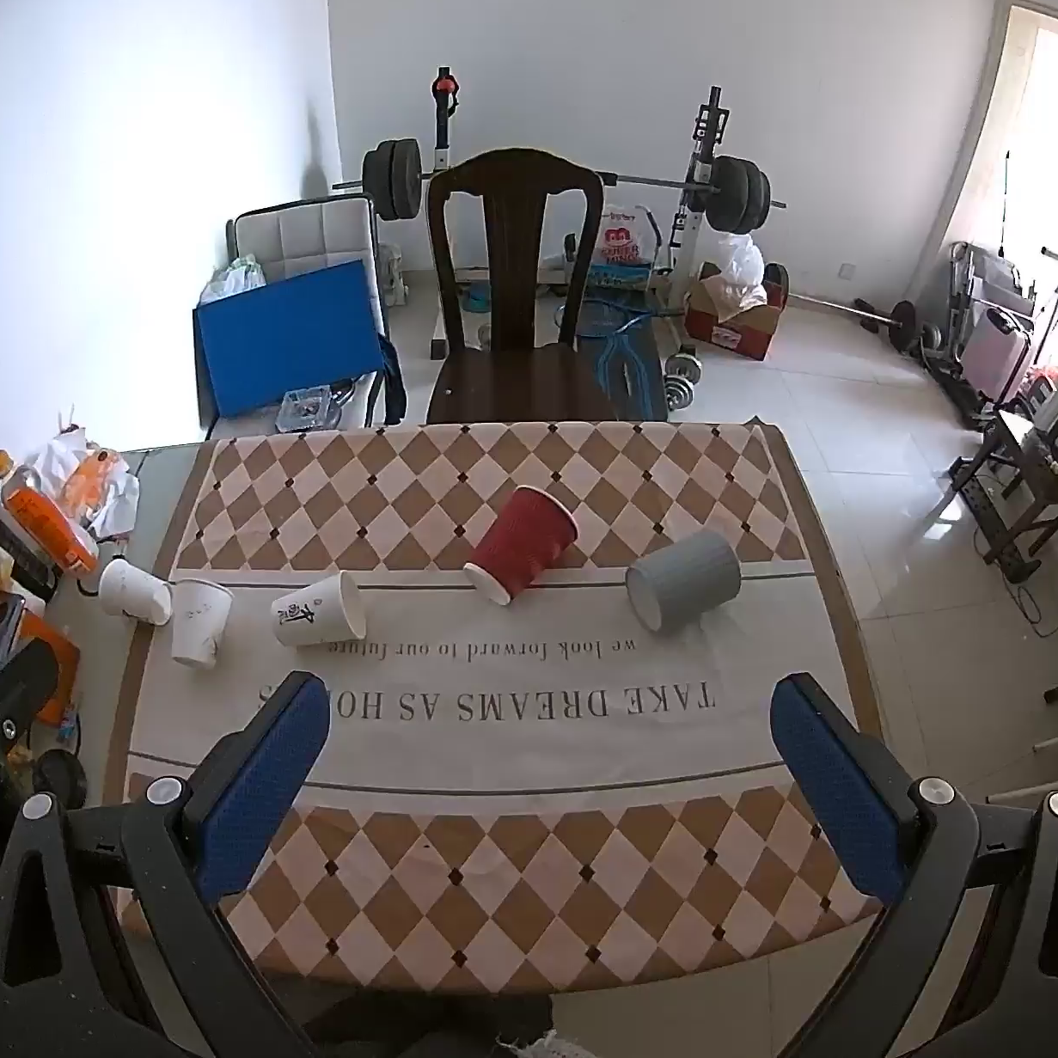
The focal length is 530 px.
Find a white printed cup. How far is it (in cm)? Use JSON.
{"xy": [321, 612], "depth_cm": 49.1}
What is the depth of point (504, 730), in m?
0.495
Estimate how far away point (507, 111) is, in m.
1.675
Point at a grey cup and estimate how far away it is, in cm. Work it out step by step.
Position in the image: (683, 579)
Edges: (632, 608), (736, 553)
Apparent size = sqrt((736 - 632)^2 + (608 - 553)^2) = 118 px
Physical size: about 12.4 cm
Distance from the camera = focal length * physical size / apparent size = 530 * 12.4 / 118 = 55.7 cm
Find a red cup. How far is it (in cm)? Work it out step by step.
Position in the image: (524, 545)
Edges: (492, 523), (545, 569)
Apparent size = sqrt((545 - 492)^2 + (569 - 523)^2) = 70 px
Physical size: about 7.4 cm
Distance from the camera = focal length * physical size / apparent size = 530 * 7.4 / 70 = 56.0 cm
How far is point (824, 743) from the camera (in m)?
0.083
